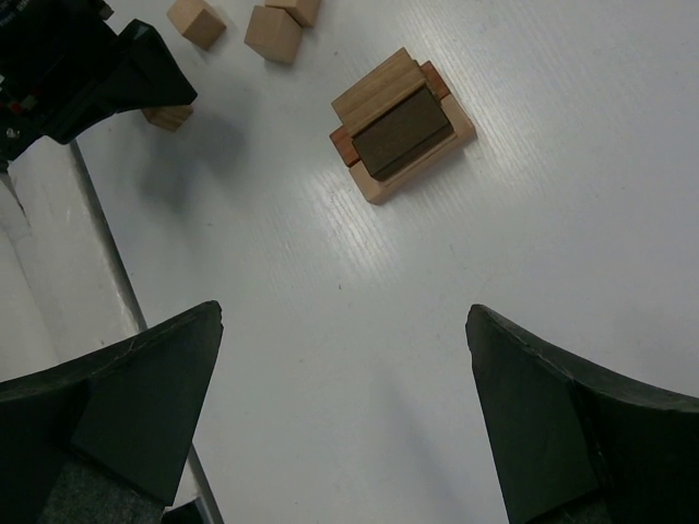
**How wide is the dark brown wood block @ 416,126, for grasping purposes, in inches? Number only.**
1.3

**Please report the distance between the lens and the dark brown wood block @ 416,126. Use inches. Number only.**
10.5

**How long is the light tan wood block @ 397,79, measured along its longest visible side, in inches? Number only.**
2.4

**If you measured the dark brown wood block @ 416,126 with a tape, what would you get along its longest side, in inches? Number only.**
2.3

